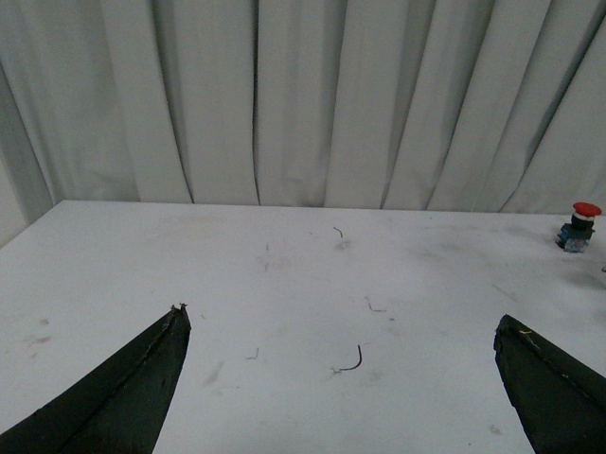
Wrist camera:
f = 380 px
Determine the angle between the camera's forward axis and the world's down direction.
Roughly 60 deg.
